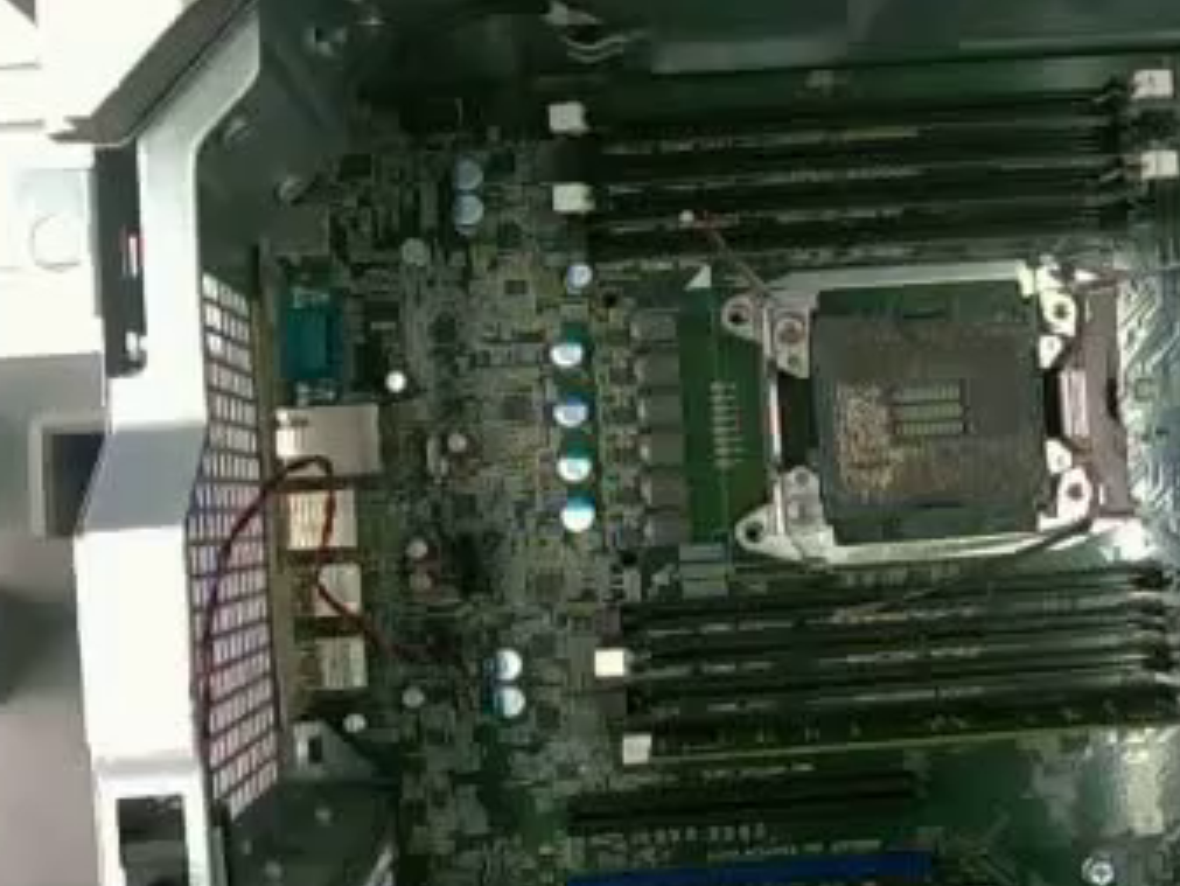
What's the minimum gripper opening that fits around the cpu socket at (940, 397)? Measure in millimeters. 88
